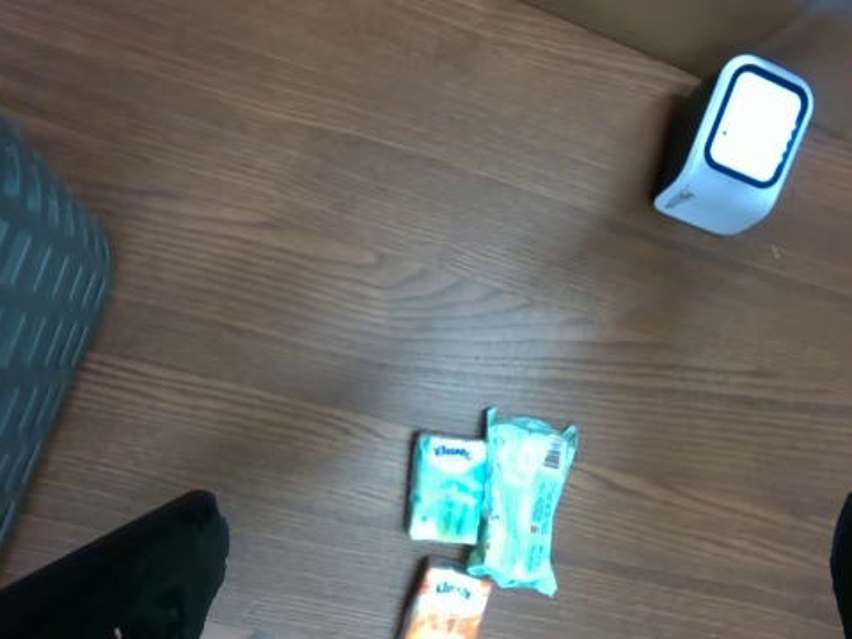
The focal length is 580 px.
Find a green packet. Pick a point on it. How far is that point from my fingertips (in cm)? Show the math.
Where the fingertips would meet: at (499, 525), depth: about 9.5 cm
Green packet: at (531, 451), depth: about 44.3 cm
Ahead = object depth - fingertip depth = 44.3 - 9.5 = 34.8 cm
Right of the fingertips: about 2.1 cm
Down from the fingertips: about 6.6 cm
Total distance = sqrt(ahead^2 + right^2 + down^2) = sqrt(34.8^2 + 2.1^2 + 6.6^2) = 35.5 cm
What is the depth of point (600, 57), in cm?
51.8
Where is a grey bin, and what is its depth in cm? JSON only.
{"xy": [23, 260], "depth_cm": 26.3}
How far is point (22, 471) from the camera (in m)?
0.348
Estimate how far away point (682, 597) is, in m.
0.489
